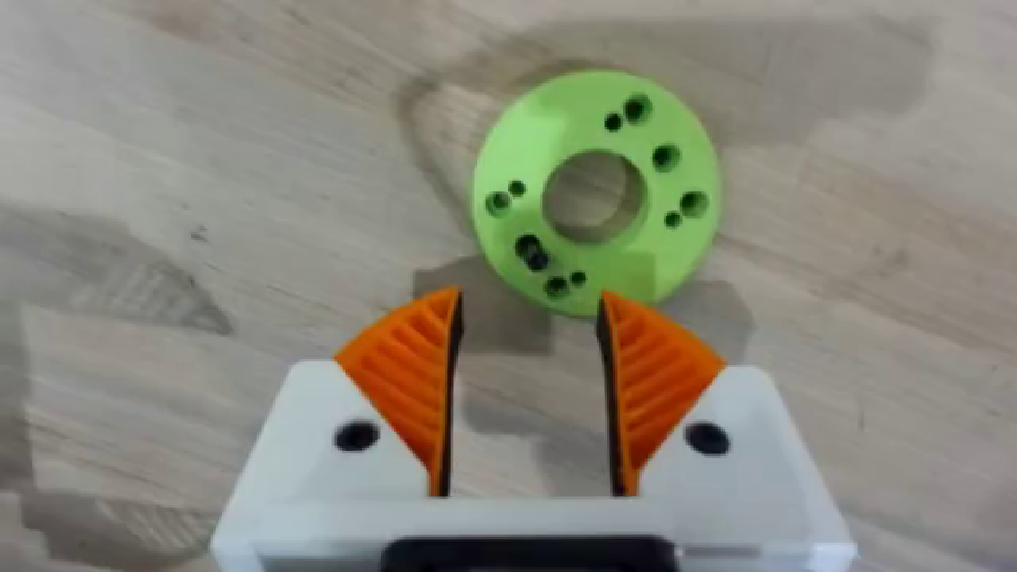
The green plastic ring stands 0.8 inches high.
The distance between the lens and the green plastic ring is 7.9 inches.
